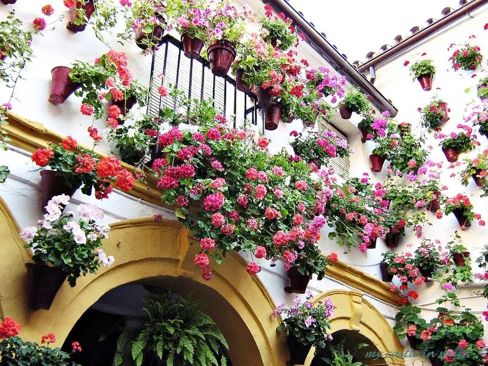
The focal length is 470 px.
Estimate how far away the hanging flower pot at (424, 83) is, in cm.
779.7
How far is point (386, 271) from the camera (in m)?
6.400
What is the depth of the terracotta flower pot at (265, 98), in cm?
520.3
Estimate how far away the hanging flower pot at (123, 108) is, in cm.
388.5
